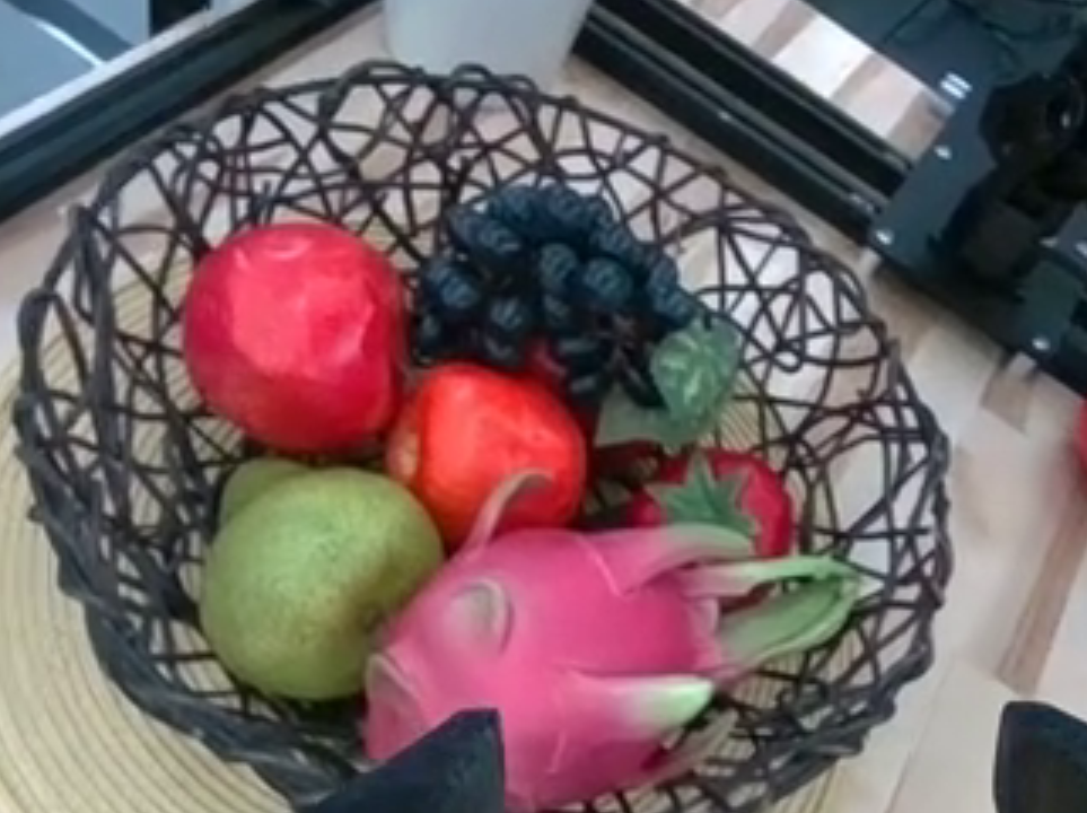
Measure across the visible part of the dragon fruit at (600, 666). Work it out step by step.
True span ≈ 8.7 cm
Edges: (559, 803), (641, 531)
Span in the image = √((641 − 559)² + (803 − 531)²) = 284 px
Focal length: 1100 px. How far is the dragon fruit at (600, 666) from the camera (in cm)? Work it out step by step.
Depth = focal length × true span ÷ span in the image = 1100 × 8.7 ÷ 284 = 33.7 cm
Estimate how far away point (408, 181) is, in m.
0.453
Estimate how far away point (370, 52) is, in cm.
57.6
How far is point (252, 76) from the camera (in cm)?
54.5
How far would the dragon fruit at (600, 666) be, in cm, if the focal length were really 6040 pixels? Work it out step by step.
Depth = focal length × true span ÷ span in the image = 6040 × 8.7 ÷ 284 = 185.0 cm
